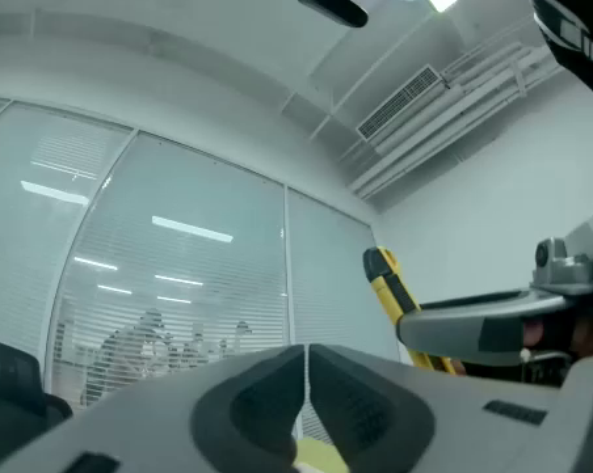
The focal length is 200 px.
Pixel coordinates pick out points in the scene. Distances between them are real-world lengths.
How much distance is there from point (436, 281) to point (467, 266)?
0.294 metres

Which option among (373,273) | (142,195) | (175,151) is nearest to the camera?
(373,273)

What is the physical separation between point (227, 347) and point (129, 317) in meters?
0.421

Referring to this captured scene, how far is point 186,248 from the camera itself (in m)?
0.874

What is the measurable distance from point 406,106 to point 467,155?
819 millimetres

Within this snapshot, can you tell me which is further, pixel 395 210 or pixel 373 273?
pixel 395 210

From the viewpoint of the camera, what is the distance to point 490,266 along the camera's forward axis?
1144 millimetres

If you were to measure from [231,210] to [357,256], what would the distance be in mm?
1074

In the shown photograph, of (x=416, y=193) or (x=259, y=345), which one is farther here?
(x=416, y=193)

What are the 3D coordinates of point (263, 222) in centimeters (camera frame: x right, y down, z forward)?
(-20.6, -9.0, 121.3)

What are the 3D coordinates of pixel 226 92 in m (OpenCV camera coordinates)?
(-0.682, -1.397, 1.649)

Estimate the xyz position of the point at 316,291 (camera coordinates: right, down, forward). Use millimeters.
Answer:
(125, 343, 1194)

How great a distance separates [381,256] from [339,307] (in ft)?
3.892

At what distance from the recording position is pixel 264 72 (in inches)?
61.41

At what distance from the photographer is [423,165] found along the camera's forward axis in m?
1.958

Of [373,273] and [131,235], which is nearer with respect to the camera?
[373,273]

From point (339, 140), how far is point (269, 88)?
1.007 m

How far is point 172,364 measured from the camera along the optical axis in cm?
61.5

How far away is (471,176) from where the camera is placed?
4.804 ft

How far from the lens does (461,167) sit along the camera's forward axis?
5.161 ft

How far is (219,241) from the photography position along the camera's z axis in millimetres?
988

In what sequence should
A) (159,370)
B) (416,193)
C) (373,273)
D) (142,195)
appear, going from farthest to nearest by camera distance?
(416,193) > (142,195) > (159,370) > (373,273)

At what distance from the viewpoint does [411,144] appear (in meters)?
1.605
